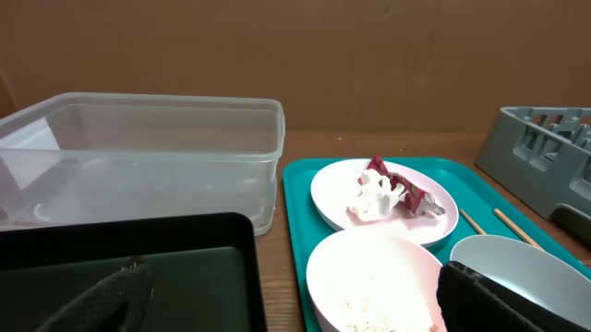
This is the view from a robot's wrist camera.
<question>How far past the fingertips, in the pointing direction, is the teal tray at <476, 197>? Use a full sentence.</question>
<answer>The axial distance from the jaws to the teal tray is 0.302 m.</answer>
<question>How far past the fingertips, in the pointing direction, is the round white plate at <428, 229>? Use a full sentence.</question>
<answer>The axial distance from the jaws to the round white plate at <428, 229> is 0.221 m.</answer>
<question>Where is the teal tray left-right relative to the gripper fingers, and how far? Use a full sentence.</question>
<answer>I need to move sideways to line up with the teal tray, and the move is 0.264 m to the right.</answer>
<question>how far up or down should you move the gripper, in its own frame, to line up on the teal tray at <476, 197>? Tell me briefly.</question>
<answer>It's 0.160 m down in the gripper's frame.</answer>
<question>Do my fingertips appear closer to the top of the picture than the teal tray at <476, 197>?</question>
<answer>No.</answer>
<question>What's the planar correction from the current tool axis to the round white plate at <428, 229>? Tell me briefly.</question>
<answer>Move 0.159 m to the right and 0.154 m down.</answer>
